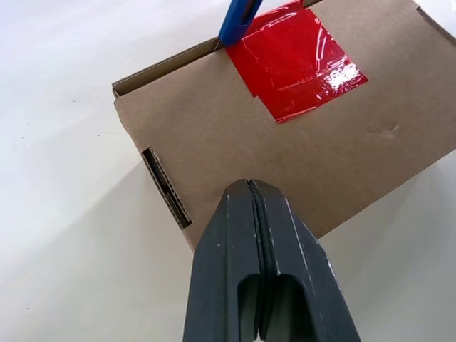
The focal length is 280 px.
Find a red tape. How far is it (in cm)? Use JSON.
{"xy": [290, 63], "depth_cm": 11.7}
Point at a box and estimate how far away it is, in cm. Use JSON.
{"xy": [203, 135], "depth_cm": 10.5}
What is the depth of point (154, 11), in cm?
18.7
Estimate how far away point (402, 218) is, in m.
0.133
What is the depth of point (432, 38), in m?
0.121
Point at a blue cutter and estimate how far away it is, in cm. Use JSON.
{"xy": [241, 12], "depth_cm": 10.3}
